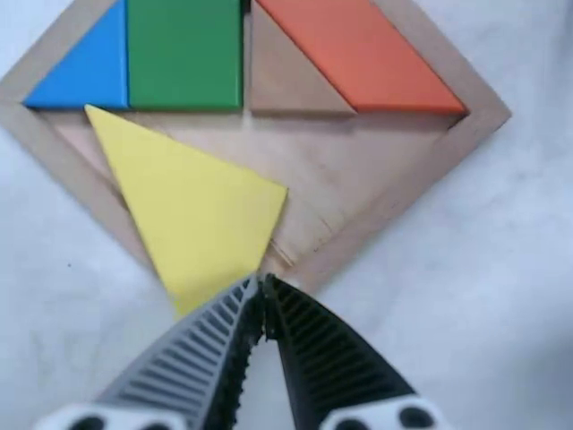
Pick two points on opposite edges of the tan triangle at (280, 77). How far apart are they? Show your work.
True size ≈ 2.3 cm
Endpoints: (250, 106), (305, 55)
Size in pixels = √((305 - 250)² + (106 - 55)²) = 75 px
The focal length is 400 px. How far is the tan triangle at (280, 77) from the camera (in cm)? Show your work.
Distance from the camera = focal length · true size / size in pixels = 400 · 2.3 / 75 = 12.3 cm
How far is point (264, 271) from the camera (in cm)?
14.3
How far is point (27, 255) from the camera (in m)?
0.147
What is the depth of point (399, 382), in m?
0.084
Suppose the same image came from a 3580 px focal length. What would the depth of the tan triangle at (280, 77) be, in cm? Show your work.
Distance from the camera = focal length · true size / size in pixels = 3580 · 2.3 / 75 = 109.8 cm
